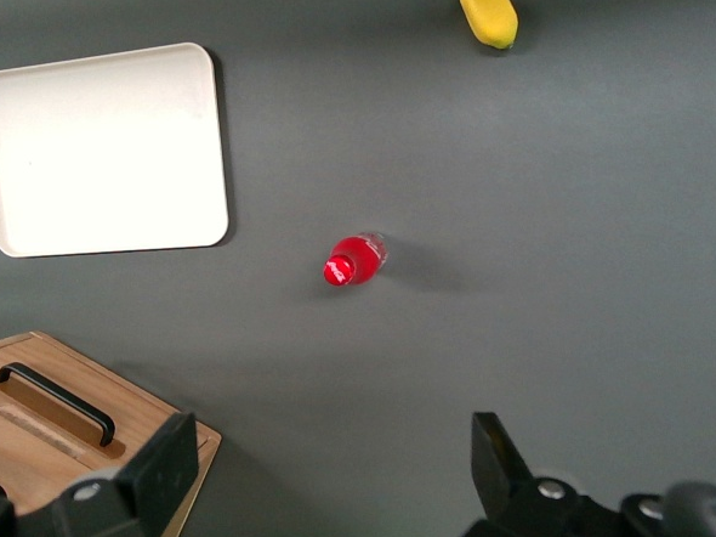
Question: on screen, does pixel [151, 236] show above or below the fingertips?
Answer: Above

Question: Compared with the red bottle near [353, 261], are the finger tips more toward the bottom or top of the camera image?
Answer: Bottom

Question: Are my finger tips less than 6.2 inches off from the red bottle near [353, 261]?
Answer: No

